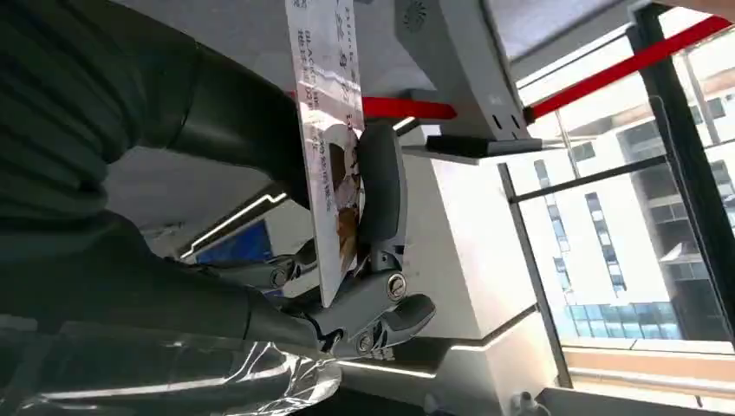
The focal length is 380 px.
distance from the spot at pixel 497,277 to the spot at pixel 644,350 (metres): 1.4
the spot at pixel 614,43 distance from viewpoint (metres): 2.9
closest to lens, the spot at pixel 489,316 or the spot at pixel 530,184: spot at pixel 489,316
the spot at pixel 644,350 z-depth (metres): 3.2
the spot at pixel 497,277 z distance from camera (metres): 3.2
